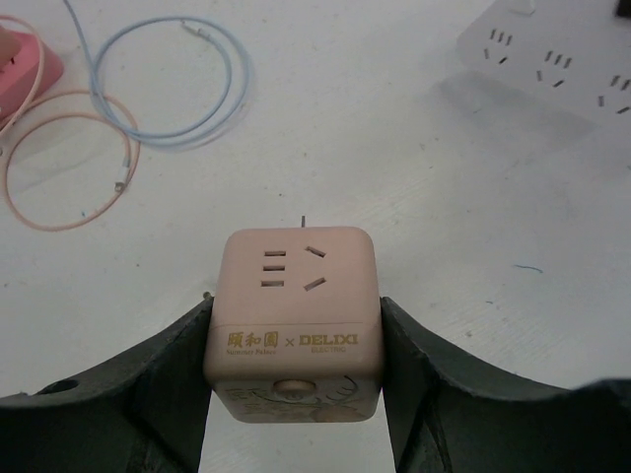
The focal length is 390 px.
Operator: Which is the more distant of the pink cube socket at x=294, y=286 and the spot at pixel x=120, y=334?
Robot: The spot at pixel x=120, y=334
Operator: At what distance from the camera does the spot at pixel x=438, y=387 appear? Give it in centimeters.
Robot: Approx. 7.6cm
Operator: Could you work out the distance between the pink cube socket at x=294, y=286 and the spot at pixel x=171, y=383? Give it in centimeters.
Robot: Approx. 4.6cm
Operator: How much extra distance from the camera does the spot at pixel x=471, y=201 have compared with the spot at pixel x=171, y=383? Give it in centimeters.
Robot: Approx. 22.9cm
